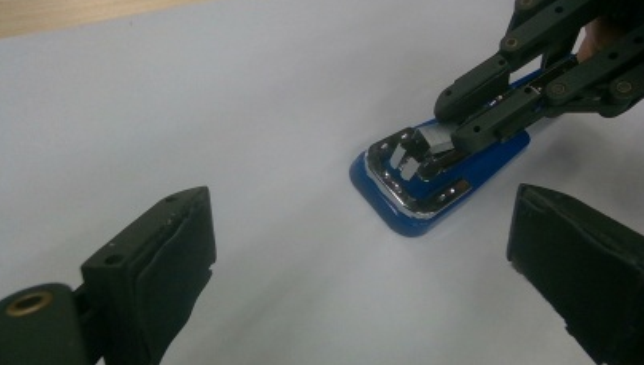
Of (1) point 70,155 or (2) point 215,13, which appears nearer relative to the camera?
(1) point 70,155

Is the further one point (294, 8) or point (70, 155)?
point (294, 8)

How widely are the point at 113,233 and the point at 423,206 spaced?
0.498 ft

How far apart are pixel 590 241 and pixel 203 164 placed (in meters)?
0.173

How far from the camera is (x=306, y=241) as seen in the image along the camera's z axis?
17.6 centimetres

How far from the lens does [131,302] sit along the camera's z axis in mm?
62

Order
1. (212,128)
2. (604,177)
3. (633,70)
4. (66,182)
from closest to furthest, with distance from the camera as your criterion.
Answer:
(633,70)
(66,182)
(212,128)
(604,177)

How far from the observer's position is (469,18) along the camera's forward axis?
0.348m

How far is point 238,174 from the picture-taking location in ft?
0.629

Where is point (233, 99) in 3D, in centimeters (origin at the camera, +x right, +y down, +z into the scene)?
(-5.7, -5.3, 22.3)

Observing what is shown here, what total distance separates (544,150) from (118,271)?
0.912 feet

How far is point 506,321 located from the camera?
0.560 feet

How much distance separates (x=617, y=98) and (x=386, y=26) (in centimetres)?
21.1

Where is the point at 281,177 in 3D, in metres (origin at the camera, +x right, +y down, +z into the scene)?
(-0.023, -0.003, 0.196)

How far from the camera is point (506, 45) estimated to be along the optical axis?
0.166m

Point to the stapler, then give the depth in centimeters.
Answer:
(412, 198), 18.2 centimeters

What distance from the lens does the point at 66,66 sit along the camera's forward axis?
0.213 meters

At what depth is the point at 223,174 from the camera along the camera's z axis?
0.190 m
